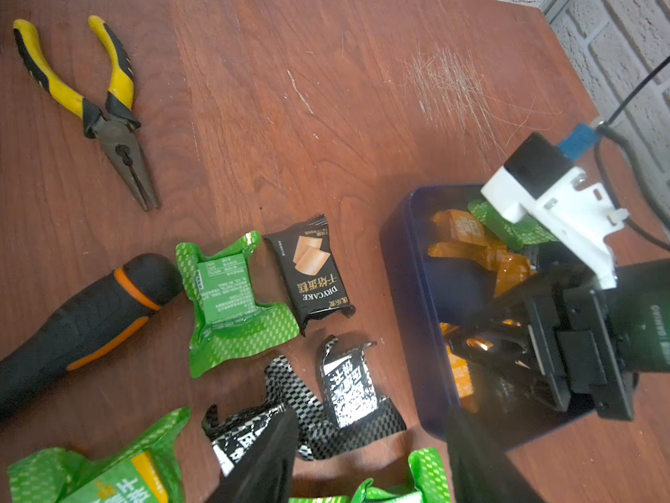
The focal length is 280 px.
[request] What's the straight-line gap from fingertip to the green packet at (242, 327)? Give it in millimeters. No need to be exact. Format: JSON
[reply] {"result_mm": 131}
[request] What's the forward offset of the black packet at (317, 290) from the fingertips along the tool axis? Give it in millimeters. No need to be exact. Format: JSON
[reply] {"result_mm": 119}
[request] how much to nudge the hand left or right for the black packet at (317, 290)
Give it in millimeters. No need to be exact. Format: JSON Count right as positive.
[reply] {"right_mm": -44}
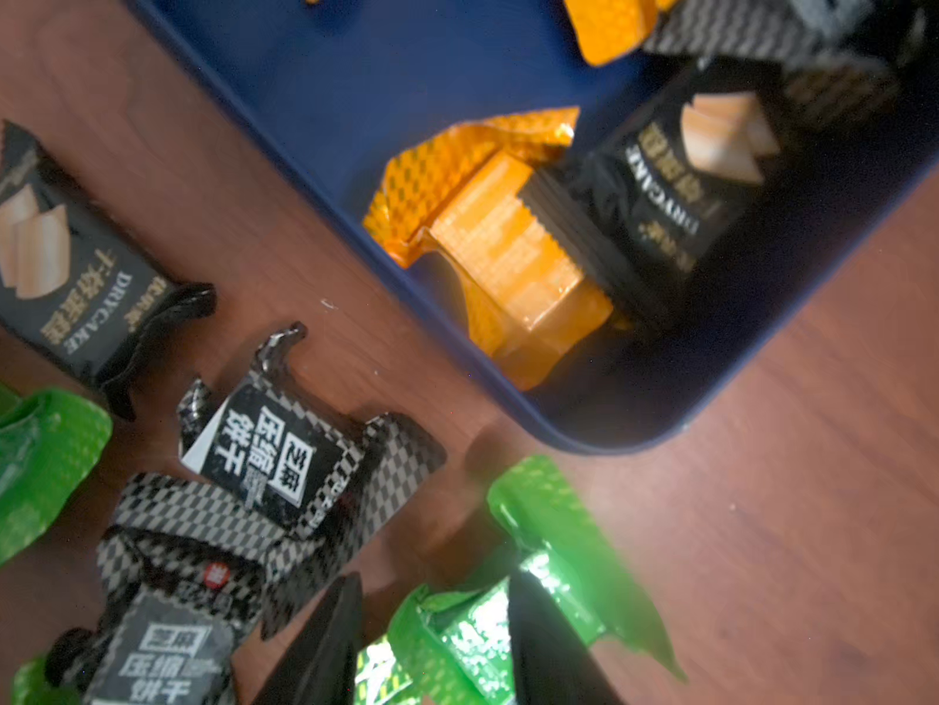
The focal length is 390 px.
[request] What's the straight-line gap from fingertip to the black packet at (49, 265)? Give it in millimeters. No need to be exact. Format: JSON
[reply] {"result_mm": 149}
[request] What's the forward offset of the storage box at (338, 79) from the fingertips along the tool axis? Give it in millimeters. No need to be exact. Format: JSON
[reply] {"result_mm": 97}
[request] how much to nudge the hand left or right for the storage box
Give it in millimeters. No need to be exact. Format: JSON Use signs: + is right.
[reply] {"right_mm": -34}
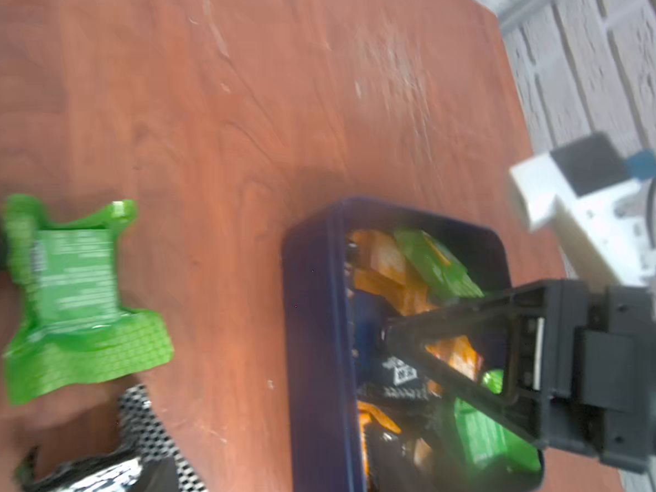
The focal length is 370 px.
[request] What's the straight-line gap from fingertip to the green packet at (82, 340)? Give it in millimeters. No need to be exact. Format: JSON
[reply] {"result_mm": 135}
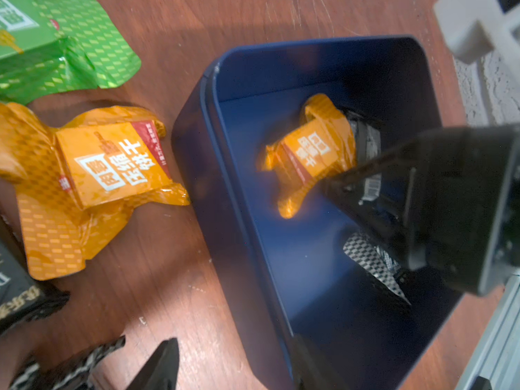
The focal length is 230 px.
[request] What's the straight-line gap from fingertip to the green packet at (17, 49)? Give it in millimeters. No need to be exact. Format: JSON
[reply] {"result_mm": 143}
